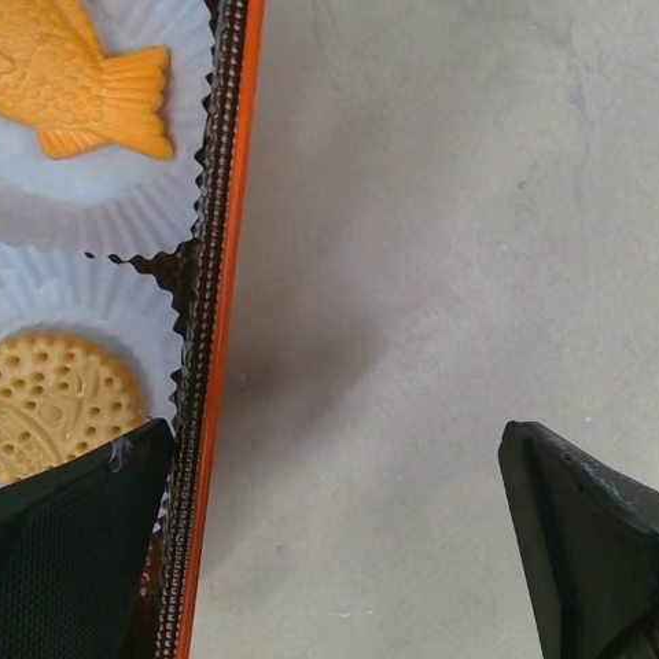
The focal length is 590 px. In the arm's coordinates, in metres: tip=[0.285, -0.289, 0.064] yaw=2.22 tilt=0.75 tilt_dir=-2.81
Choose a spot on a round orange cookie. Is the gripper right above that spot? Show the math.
Round orange cookie: pixel (45, 394)
Spot straight below the gripper: (315, 392)
Gap right in the image ≈ -0.077 m
Gap up in the image ≈ 0.006 m
Image right, in the arm's axes = (cos(yaw), sin(yaw)) = (cos(2.22), sin(2.22)) = (-0.605, 0.797)
Image up, in the arm's axes = (-sin(yaw), cos(yaw)) = (-0.797, -0.605)
Move = gap right × image right + gap up × image up = -0.077 × (-0.605, 0.797) + 0.006 × (-0.797, -0.605) = (0.042, -0.065) m
New position = tip + move = (0.285, -0.289) + (0.042, -0.065) = (0.327, -0.354) m
Length of the move = √(0.042² + (-0.065)²) = 0.077 m
Lined up (within 0.02 m)? 0.077 ≥ 0.02, so no
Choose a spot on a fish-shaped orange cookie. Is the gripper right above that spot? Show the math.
Fish-shaped orange cookie: pixel (18, 54)
Spot straight below the gripper: (315, 392)
Gap right in the image ≈ -0.077 m
Gap up in the image ≈ 0.092 m
Image right, in the arm's axes = (cos(yaw), sin(yaw)) = (cos(2.22), sin(2.22)) = (-0.605, 0.797)
Image up, in the arm's axes = (-sin(yaw), cos(yaw)) = (-0.797, -0.605)
Move = gap right × image right + gap up × image up = -0.077 × (-0.605, 0.797) + 0.092 × (-0.797, -0.605) = (-0.027, -0.117) m
New position = tip + move = (0.285, -0.289) + (-0.027, -0.117) = (0.258, -0.406) m
Length of the move = √((-0.027)² + (-0.117)²) = 0.120 m
Lined up (within 0.02 m)? 0.120 ≥ 0.02, so no
